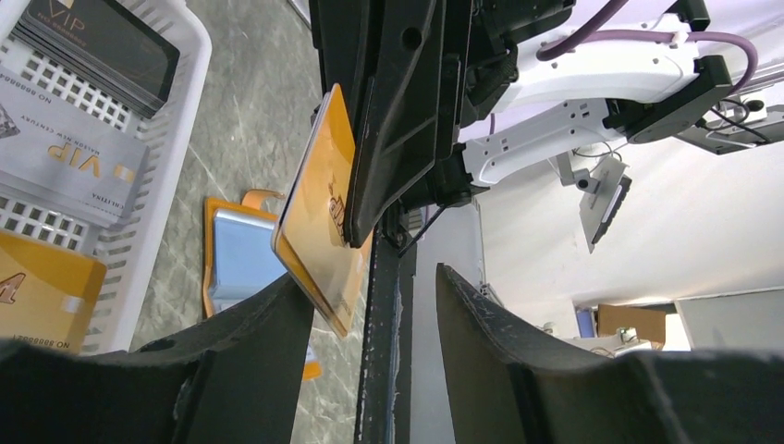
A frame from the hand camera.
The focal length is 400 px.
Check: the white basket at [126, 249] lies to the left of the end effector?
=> yep
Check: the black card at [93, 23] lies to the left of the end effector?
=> yep
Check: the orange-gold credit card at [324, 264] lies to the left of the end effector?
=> yep
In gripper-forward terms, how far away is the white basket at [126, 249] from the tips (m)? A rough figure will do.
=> about 0.06 m
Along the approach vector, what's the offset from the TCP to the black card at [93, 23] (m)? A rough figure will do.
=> about 0.19 m
